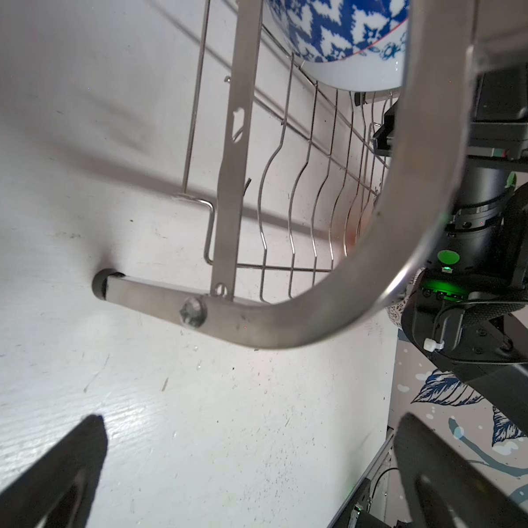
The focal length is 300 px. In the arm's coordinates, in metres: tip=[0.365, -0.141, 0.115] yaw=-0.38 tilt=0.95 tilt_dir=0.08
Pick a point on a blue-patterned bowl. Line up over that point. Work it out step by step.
Blue-patterned bowl: pixel (345, 35)
Where the gripper would land: (96, 350)
Gap right in the image ≈ 0.074 m
Gap up in the image ≈ 0.143 m
Image right, in the arm's axes = (cos(yaw), sin(yaw)) = (cos(-0.38), sin(-0.38)) = (0.929, -0.371)
Image up, in the arm's axes = (-sin(yaw), cos(yaw)) = (0.371, 0.929)
Move = gap right × image right + gap up × image up = 0.074 × (0.929, -0.371) + 0.143 × (0.371, 0.929) = (0.122, 0.105) m
New position = tip + move = (0.365, -0.141) + (0.122, 0.105) = (0.487, -0.036) m
Length of the move = √(0.122² + 0.105²) = 0.161 m
Lined up already (within 0.02 m)? 0.161 ≥ 0.02, so no
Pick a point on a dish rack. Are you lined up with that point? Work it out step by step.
Dish rack: pixel (468, 37)
Where the gripper would land: (96, 350)
Gap right in the image ≈ 0.002 m
Gap up in the image ≈ 0.094 m
Image right, in the arm's axes = (cos(yaw), sin(yaw)) = (cos(-0.38), sin(-0.38)) = (0.929, -0.371)
Image up, in the arm's axes = (-sin(yaw), cos(yaw)) = (0.371, 0.929)
Move = gap right × image right + gap up × image up = 0.002 × (0.929, -0.371) + 0.094 × (0.371, 0.929) = (0.037, 0.087) m
New position = tip + move = (0.365, -0.141) + (0.037, 0.087) = (0.402, -0.054) m
Length of the move = √(0.037² + 0.087²) = 0.095 m
Lined up (within 0.02 m)? 0.095 ≥ 0.02, so no
